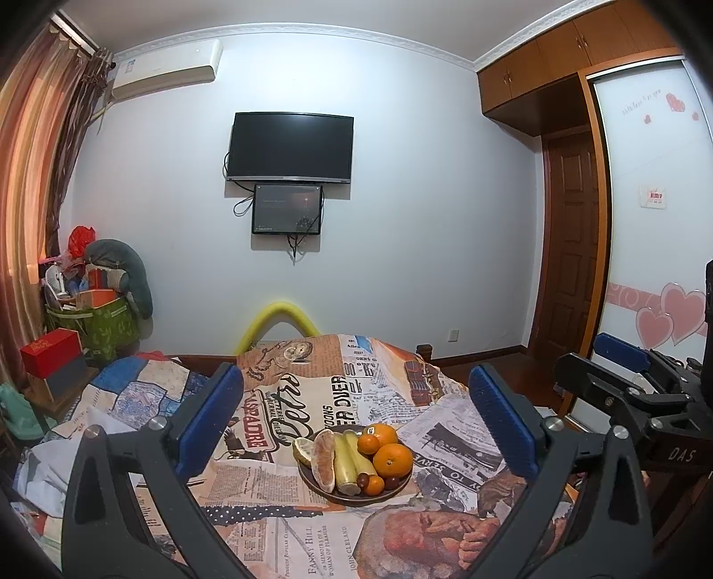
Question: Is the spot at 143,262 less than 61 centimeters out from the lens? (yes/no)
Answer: No.

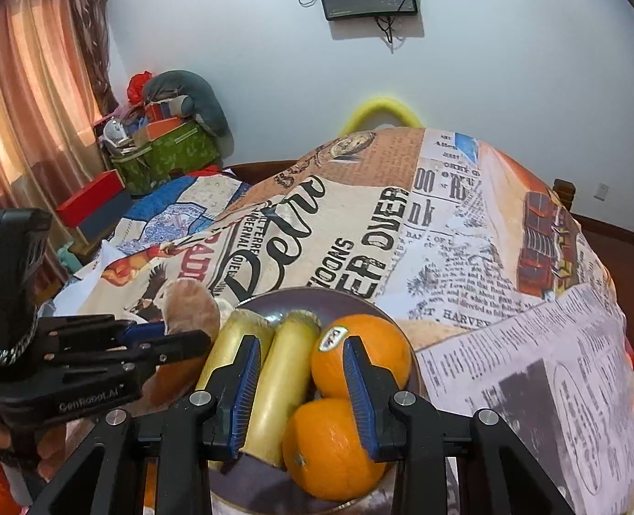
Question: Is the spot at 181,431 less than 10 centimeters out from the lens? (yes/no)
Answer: Yes.

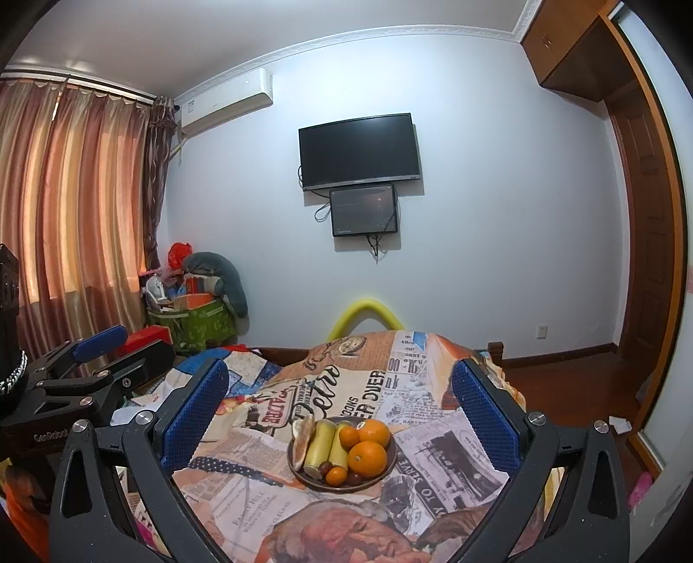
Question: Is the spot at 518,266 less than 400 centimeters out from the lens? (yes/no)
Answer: Yes.

